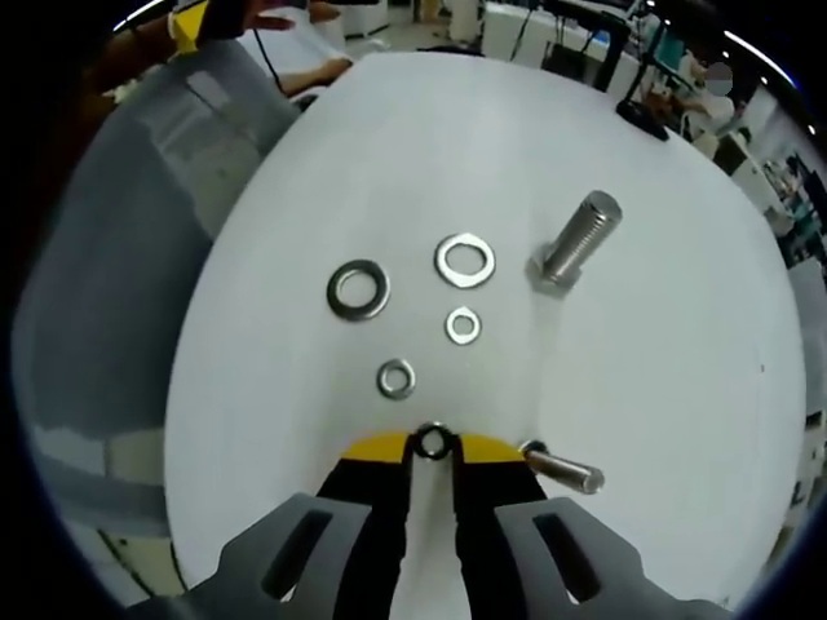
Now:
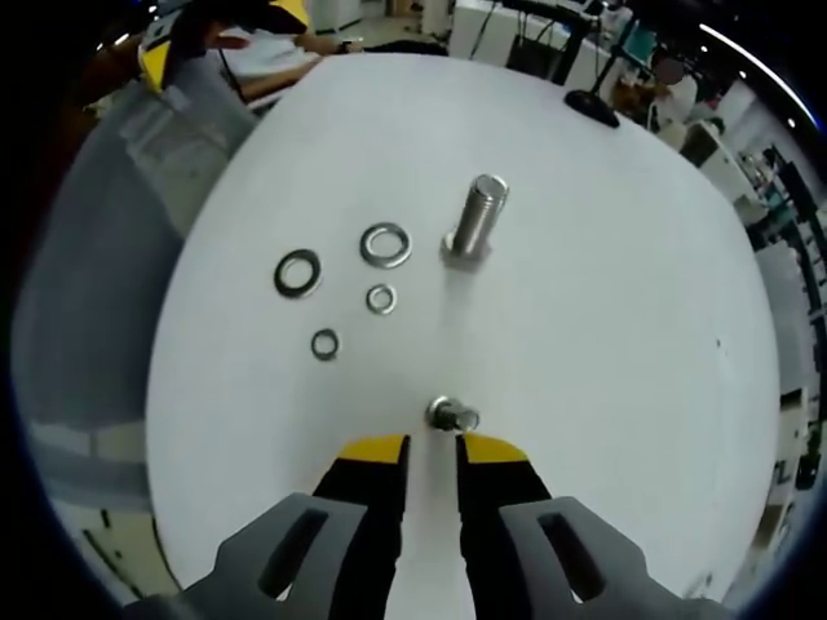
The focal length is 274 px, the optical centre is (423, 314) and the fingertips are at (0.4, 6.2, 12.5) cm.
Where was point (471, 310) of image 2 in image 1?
[556, 337]
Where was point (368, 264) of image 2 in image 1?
[444, 282]
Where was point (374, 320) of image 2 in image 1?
[454, 351]
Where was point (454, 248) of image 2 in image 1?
[544, 270]
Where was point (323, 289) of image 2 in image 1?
[389, 309]
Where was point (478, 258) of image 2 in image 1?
[569, 282]
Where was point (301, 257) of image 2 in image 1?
[362, 269]
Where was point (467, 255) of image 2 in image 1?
[557, 277]
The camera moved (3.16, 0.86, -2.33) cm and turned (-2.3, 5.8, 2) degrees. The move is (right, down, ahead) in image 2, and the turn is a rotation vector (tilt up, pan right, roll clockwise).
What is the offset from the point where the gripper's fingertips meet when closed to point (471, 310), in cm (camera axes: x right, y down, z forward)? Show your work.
In image 1: (556, 337)
Lens distortion: too large to triangulate
Depth by eye: about 16.8 cm
Right of the camera = (x - centre x) * depth / focal length = (471 - 423) * 16.8 / 274 = 2.9 cm
Down from the camera = (y - centre y) * depth / focal length = (310 - 314) * 16.8 / 274 = -0.2 cm
From the fingertips = (right, down, depth) - fingertips = (2.9, -0.2, 16.8) - (0.4, 6.2, 12.5) = (2.5, -6.4, 4.3) cm
If I closed now, would that point be between the fingertips? no
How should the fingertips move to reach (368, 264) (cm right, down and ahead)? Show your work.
In image 1: (444, 282)
Lens distortion: small
Corrected for the turn = (444, 282) rotated by (2.3, -5.8, -2) degrees = (415, 271)
Disparity in x = 415 - 368 = 47 px
Pixels from centre = 415 - 423 = -8 px
Depth = (focal length * move right - pixels from centre * move ahead) / disparity = (274 * 3.16 - (-8) * (-2.33)) / 47 = (865.84 - 18.64) / 47 = 847.2 / 47 = 18.0 cm
Right of the camera = (x - centre x) * depth / focal length = (368 - 423) * 18.0 / 274 = -3.6 cm
Down from the camera = (y - centre y) * depth / focal length = (264 - 314) * 18.0 / 274 = -3.3 cm
From the fingertips = (right, down, depth) - fingertips = (-3.6, -3.3, 18.0) - (0.4, 6.2, 12.5) = (-4.0, -9.5, 5.5) cm
If I closed now, would that point be between the fingertips? no
